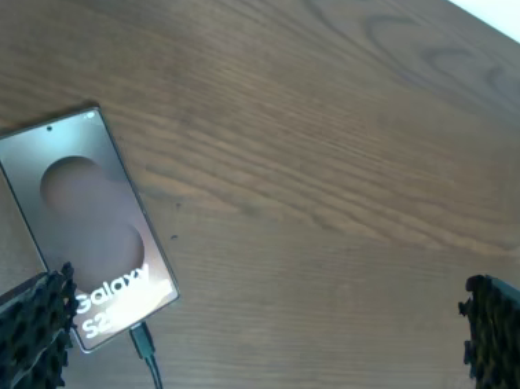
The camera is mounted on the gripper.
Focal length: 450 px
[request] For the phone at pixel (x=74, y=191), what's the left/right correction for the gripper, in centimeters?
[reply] 15.0 to the left
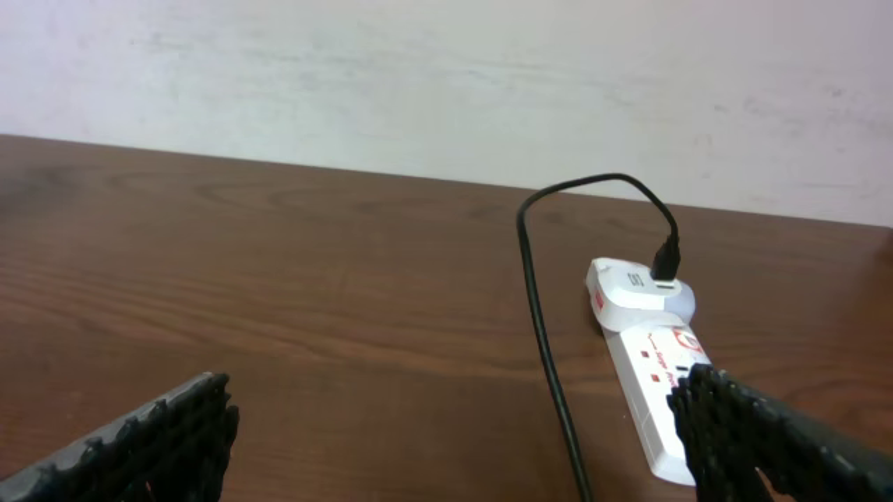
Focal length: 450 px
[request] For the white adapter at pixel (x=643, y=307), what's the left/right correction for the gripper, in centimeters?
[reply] 14.4 to the right
